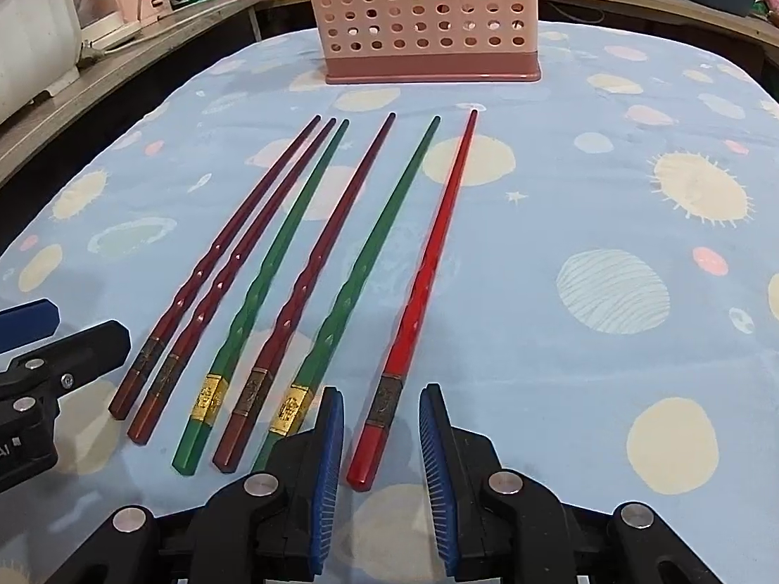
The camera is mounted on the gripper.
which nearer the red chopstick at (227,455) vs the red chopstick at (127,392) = red chopstick at (227,455)
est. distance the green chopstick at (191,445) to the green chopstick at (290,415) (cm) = 4
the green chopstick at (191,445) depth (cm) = 14
